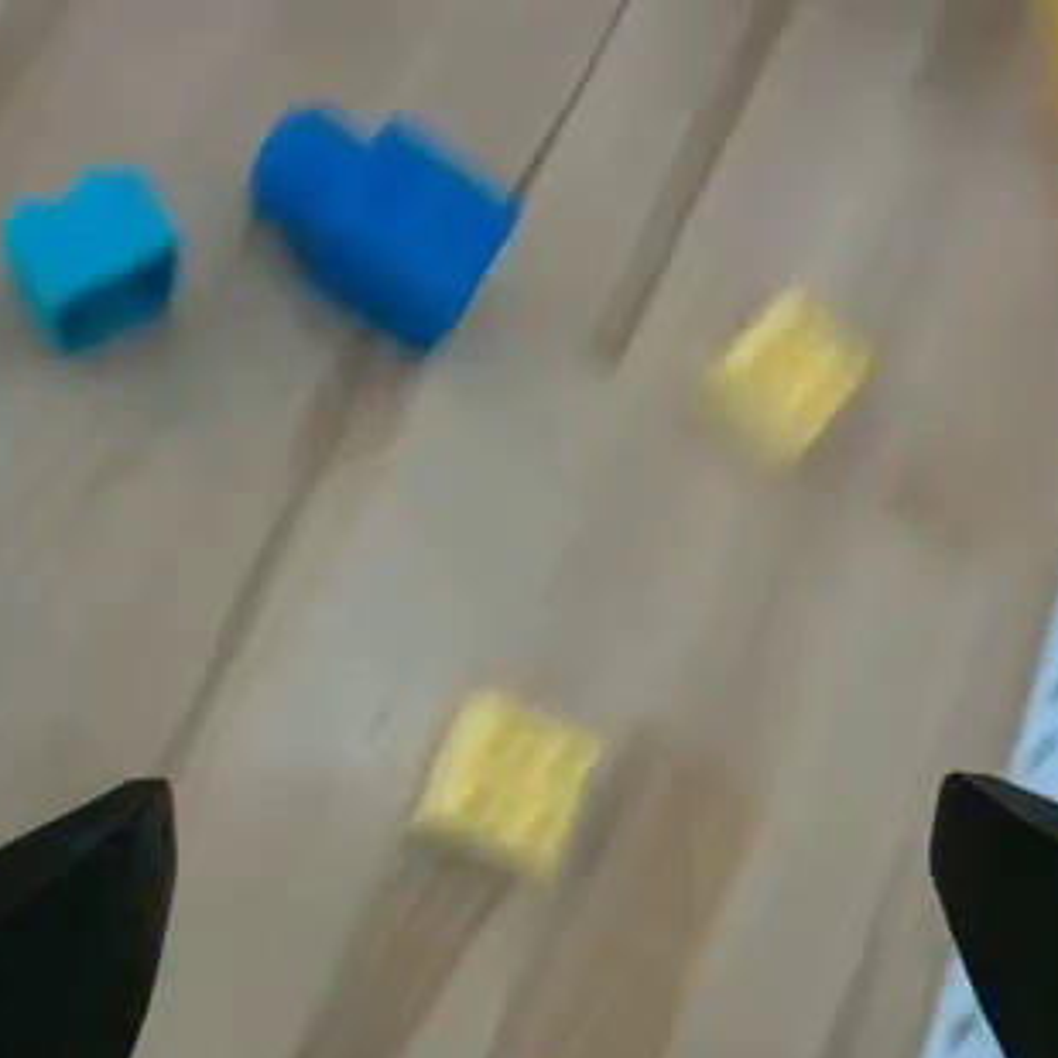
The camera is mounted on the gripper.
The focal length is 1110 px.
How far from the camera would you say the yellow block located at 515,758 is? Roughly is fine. 26 centimetres.
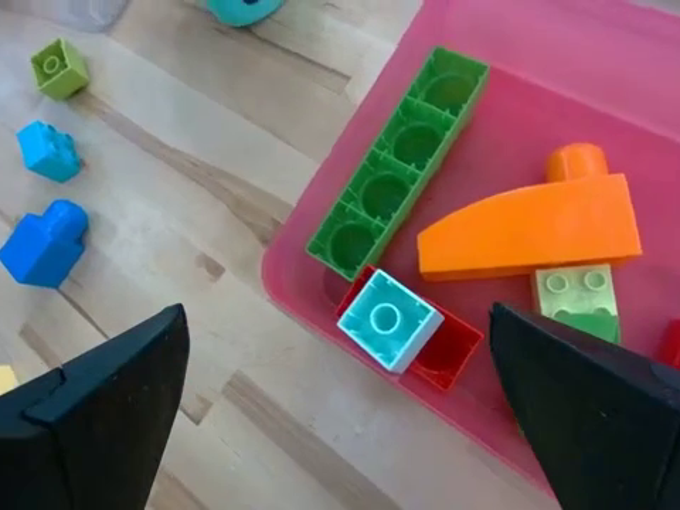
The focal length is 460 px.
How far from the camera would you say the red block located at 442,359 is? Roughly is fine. 22 centimetres.
